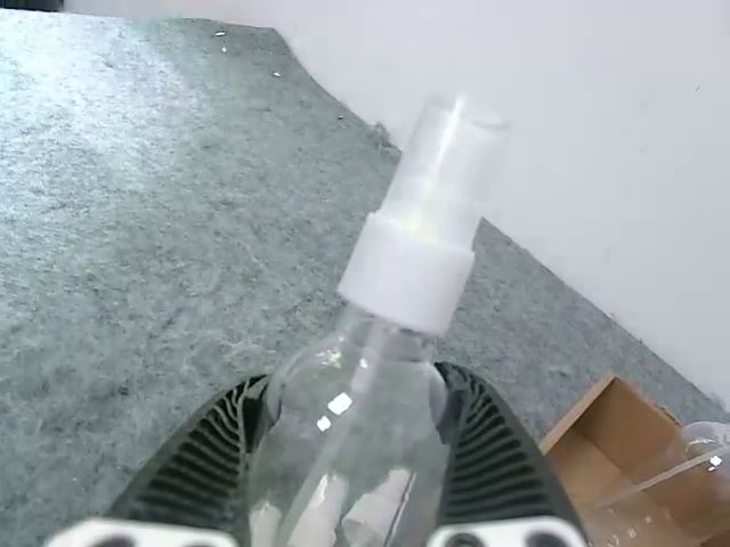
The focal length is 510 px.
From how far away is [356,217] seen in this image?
43.4 centimetres

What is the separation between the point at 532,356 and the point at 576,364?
39 mm

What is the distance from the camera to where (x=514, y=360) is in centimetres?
37.0

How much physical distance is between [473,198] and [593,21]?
386mm

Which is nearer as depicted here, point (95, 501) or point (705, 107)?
point (95, 501)

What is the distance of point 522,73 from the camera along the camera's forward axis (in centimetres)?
46.0

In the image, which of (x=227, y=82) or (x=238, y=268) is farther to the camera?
(x=227, y=82)

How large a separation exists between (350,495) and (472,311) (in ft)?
0.966

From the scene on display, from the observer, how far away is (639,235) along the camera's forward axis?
430 millimetres

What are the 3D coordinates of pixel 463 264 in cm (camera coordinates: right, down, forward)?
(1.9, -0.2, 11.2)

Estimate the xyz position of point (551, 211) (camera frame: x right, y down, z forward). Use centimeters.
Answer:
(16.2, -5.8, 47.5)

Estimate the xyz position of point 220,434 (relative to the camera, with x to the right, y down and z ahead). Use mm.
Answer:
(-29, 30, 95)

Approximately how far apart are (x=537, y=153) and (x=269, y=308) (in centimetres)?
29.1

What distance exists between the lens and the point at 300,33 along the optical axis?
0.635 meters

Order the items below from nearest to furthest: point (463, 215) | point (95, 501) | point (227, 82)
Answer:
point (463, 215) < point (95, 501) < point (227, 82)

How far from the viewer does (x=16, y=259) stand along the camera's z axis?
0.288 metres

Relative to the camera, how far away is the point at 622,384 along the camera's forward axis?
30.5 centimetres

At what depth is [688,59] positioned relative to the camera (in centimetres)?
37.4

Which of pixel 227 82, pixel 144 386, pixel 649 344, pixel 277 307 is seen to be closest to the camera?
pixel 144 386

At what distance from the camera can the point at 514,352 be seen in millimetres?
377

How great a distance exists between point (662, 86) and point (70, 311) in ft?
1.404

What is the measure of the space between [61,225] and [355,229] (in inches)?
8.04

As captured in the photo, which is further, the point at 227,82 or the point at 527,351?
the point at 227,82
